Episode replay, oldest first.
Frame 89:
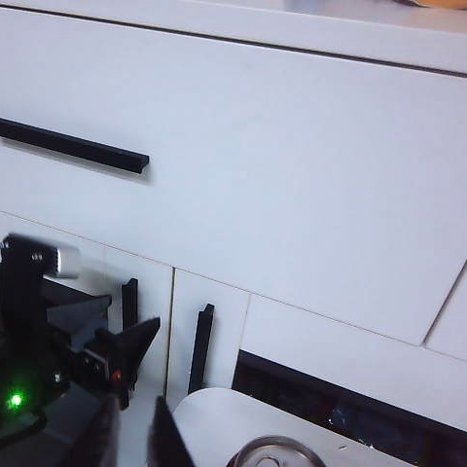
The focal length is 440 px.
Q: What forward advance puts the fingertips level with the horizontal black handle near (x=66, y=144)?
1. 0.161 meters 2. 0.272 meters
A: 2.
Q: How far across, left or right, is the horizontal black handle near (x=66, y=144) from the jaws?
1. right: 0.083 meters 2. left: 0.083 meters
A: 2.
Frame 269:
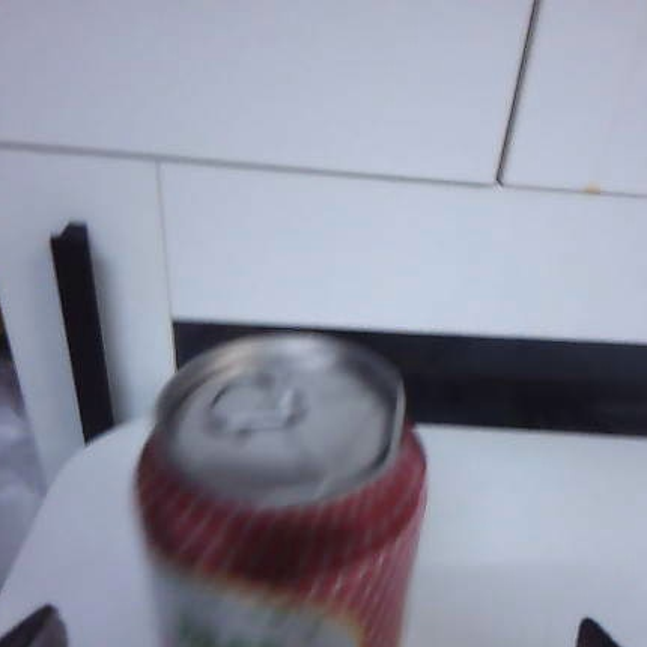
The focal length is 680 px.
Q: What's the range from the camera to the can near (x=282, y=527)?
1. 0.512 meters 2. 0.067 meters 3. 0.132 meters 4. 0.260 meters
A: 3.
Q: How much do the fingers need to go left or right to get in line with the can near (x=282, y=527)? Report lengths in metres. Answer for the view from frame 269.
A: left: 0.011 meters
